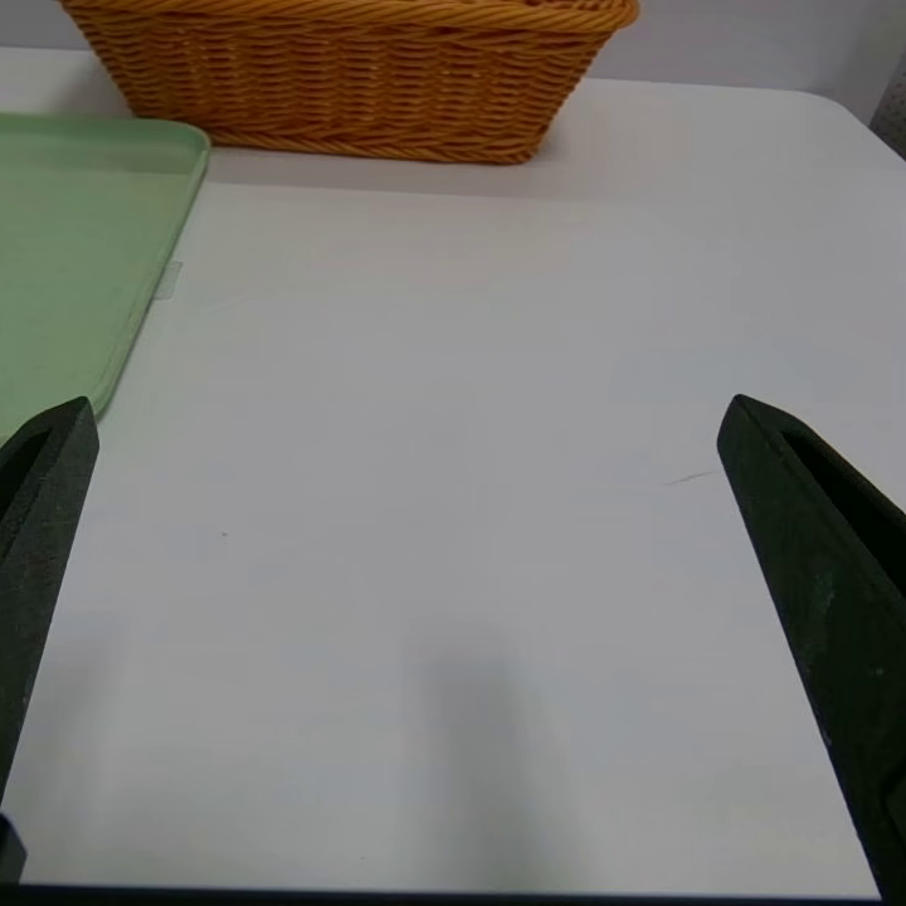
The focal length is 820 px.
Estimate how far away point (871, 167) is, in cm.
46.5
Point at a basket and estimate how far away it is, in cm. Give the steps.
Location: (420, 79)
Opposite edges: (115, 81), (578, 81)
Size in the image = 578 - 115 = 463 px
Real size ≈ 24.0 cm
Depth = focal length × real size / size in the image = 820 × 24.0 / 463 = 42.5 cm
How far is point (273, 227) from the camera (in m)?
0.388
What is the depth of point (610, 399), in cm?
30.0
